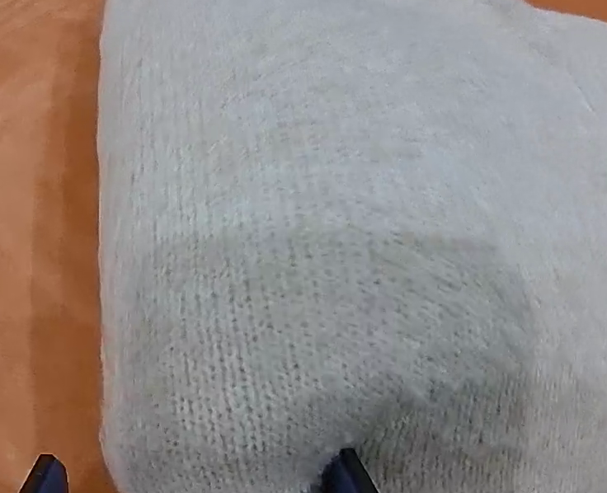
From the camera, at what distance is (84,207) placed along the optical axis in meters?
0.186

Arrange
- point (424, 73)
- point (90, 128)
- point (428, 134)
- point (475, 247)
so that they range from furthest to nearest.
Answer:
point (90, 128)
point (424, 73)
point (428, 134)
point (475, 247)

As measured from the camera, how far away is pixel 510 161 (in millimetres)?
164

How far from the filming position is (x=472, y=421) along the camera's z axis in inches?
4.70

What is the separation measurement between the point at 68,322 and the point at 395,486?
4.64 inches

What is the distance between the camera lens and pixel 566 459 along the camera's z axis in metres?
0.125

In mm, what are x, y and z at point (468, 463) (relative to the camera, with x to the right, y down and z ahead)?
(44, 53, 118)

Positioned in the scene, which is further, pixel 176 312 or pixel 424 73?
pixel 424 73

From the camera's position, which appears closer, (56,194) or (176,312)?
(176,312)

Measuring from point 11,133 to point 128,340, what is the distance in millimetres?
146

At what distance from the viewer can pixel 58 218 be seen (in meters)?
0.182

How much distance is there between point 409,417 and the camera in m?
0.115

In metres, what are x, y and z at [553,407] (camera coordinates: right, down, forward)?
(0.072, 0.040, 0.126)

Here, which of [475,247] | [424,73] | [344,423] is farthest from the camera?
[424,73]

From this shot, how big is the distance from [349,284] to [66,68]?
0.197 meters

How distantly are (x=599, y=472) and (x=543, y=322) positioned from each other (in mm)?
51

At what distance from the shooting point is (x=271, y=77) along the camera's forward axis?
0.154 meters

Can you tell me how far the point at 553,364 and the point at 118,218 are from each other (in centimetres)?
12.5

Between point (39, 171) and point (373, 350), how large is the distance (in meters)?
0.157

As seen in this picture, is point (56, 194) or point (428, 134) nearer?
point (428, 134)

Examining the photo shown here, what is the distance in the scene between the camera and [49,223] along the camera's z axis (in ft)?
0.589

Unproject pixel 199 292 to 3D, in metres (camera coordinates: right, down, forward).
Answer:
(-0.023, 0.010, 0.113)

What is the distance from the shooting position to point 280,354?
10.9 centimetres
